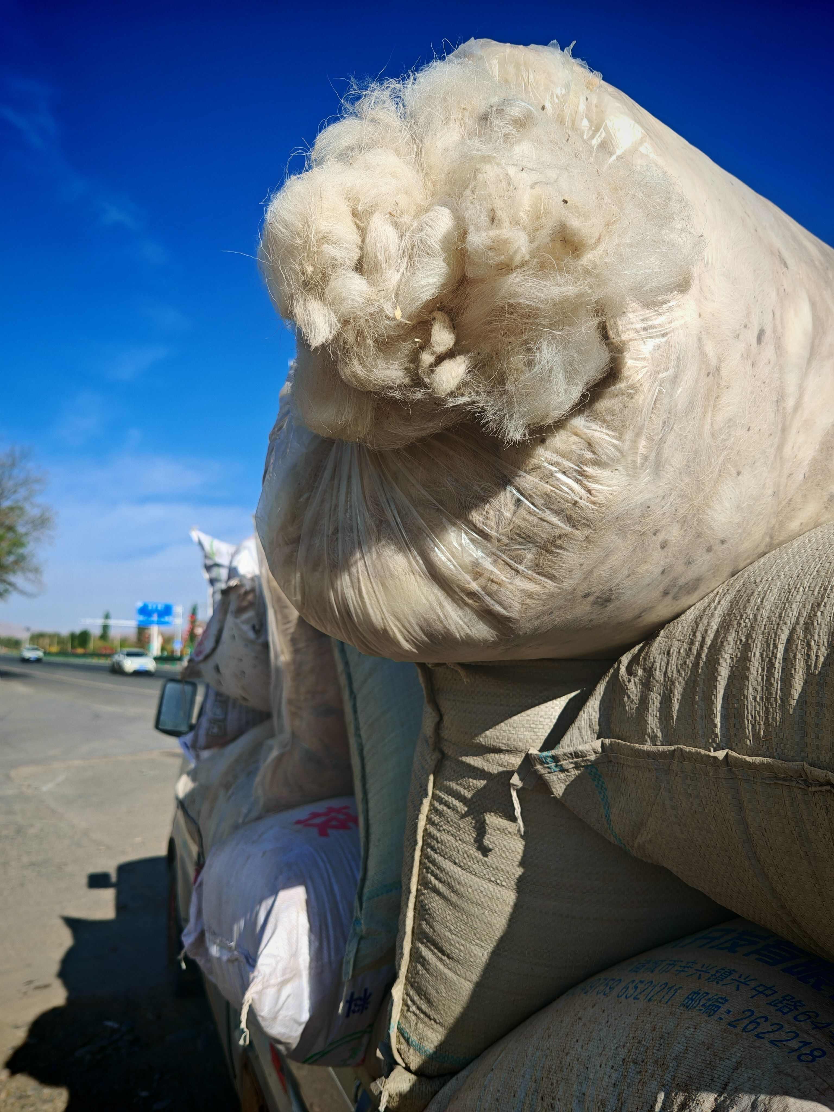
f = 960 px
Is the wool fiber tuft seen at (467, 252) at less than 200 centimetres from the camera?
Answer: yep
Please estimate how far the woven polypropylene sack seen at (505, 874) lies from the wool fiber tuft seen at (467, 252).
Answer: ~73.3 centimetres
Tell me the distance from the viewpoint to the point at (604, 713).
Answer: ~110.5 centimetres
Tell me the distance from the viewpoint to the woven polypropylene sack seen at (505, 874).
Answer: ~116.9 centimetres
